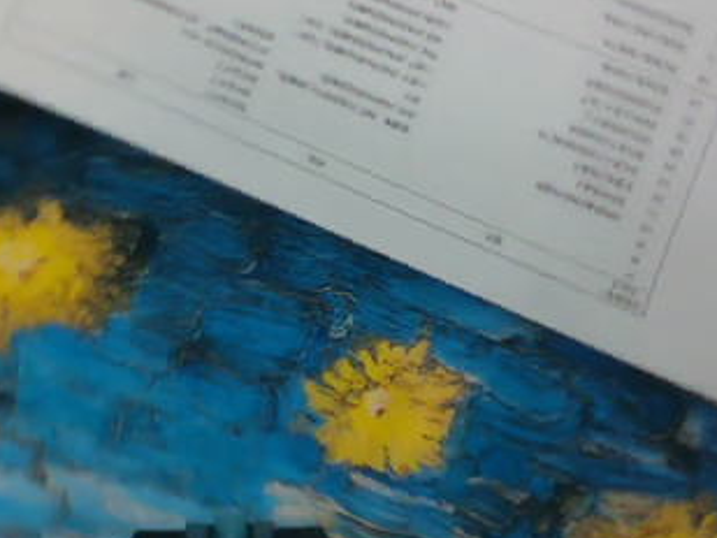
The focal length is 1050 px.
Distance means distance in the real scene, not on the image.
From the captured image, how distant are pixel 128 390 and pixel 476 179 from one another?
0.426 feet

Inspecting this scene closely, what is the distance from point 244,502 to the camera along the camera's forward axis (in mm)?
336

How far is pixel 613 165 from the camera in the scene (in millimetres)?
342

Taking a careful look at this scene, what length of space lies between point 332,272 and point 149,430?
0.256 feet

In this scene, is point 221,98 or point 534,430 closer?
point 221,98

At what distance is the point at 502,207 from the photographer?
33.6cm

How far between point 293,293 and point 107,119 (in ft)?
0.268

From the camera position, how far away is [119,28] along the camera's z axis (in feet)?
1.035

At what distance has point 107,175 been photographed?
333mm

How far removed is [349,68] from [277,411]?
0.112 m

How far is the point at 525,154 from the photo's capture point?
339mm

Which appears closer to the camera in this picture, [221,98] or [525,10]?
[221,98]

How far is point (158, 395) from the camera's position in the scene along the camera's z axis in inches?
13.14

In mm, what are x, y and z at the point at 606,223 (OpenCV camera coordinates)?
(78, -14, 341)

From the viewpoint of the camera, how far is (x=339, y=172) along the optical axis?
32.6 cm

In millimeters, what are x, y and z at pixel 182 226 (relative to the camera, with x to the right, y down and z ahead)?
(-57, -14, 335)

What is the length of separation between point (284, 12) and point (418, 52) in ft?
0.146

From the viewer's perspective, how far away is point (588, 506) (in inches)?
13.57

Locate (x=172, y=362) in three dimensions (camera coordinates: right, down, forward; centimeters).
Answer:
(-6.0, 3.0, 33.4)

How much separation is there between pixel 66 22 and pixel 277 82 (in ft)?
0.221
